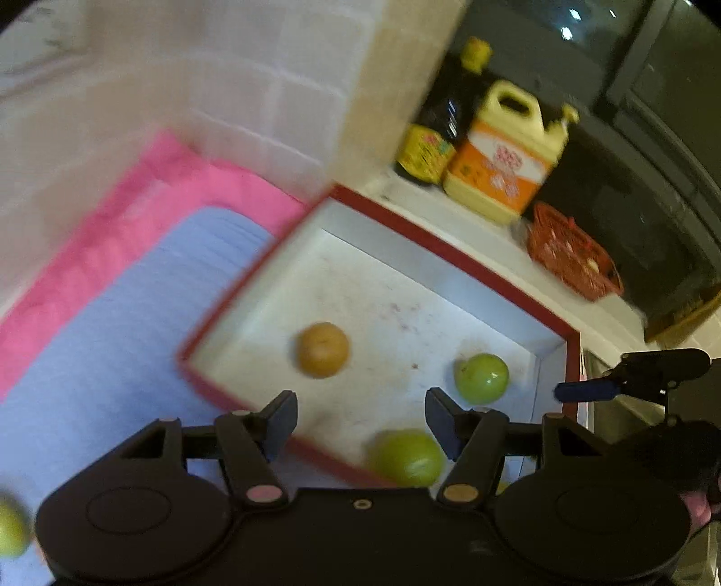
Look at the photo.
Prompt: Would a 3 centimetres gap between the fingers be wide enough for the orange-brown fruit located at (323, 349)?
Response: No

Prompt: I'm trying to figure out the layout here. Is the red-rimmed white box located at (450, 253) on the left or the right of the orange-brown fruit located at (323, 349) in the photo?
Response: Right

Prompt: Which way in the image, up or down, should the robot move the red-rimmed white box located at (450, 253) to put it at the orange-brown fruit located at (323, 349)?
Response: Down

